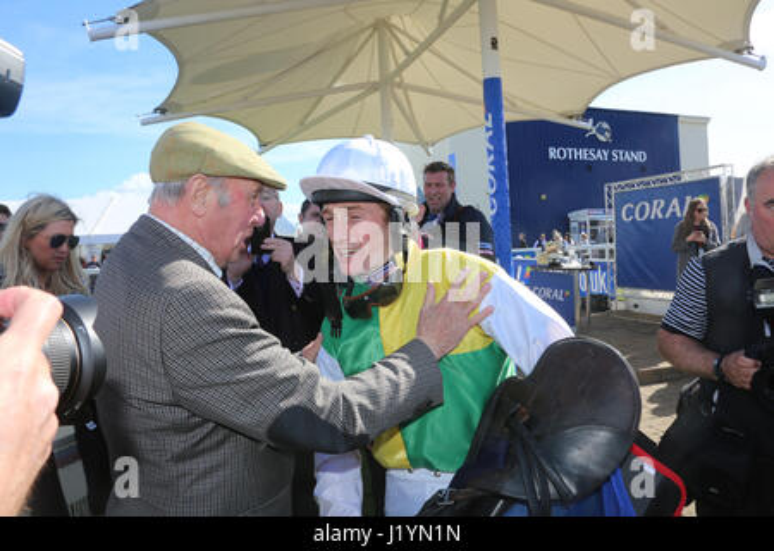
1. What's the spatial distance between the white riding helmet at (x=363, y=176) and the tweed flat cap at (x=207, y=157)?
0.37 metres
2. Tell me how far into the scene the older man in flat cap at (x=219, y=357) sits, measured from the camera.
1.14 metres
3. How far back is the tweed flat cap at (x=207, y=157) relative to the spot at (x=224, y=359), as seen by the camera?
0.22 metres
4. how far away is the white riding helmet at (x=363, y=176) from the camera in this shot
1.53 metres
